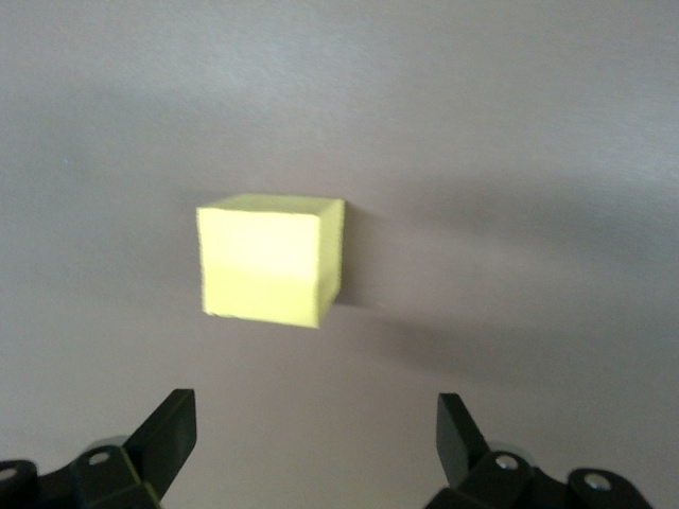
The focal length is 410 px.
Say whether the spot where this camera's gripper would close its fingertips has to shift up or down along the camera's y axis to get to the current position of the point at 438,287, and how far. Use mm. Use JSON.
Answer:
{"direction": "up", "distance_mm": 44}

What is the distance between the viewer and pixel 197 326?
30.0 cm

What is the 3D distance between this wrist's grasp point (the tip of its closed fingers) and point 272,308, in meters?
0.07

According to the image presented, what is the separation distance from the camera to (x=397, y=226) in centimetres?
25.3

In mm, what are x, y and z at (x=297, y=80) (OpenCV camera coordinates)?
(-26, -105, 240)

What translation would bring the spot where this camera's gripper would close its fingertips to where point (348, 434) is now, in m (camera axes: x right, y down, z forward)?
(0.015, 0.067, 0.139)

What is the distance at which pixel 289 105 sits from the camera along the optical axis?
0.24 m

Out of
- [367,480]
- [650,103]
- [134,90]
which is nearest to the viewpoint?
[650,103]

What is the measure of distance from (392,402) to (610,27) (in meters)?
0.26

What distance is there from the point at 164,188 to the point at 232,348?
122 mm

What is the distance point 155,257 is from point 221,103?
117 millimetres

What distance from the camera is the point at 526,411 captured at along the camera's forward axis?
0.896ft

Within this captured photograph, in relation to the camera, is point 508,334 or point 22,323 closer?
point 508,334

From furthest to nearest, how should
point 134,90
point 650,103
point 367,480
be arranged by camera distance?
point 367,480 → point 134,90 → point 650,103

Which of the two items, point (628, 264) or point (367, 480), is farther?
point (367, 480)

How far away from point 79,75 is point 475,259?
0.912ft

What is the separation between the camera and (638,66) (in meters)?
0.21

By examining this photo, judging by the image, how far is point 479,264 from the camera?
0.824ft

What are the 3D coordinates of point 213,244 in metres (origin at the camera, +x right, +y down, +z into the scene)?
(-0.067, -0.008, 0.214)

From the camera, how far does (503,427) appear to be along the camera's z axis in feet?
0.92

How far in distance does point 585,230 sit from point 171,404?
23.0 centimetres

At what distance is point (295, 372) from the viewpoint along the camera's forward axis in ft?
0.97

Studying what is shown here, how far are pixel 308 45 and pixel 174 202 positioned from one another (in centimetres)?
13.2

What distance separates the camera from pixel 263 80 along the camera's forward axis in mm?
243

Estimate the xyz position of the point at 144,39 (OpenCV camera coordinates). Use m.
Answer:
(-0.121, -0.134, 0.249)

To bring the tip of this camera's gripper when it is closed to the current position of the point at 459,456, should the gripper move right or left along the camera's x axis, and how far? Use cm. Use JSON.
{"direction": "right", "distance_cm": 4.5}
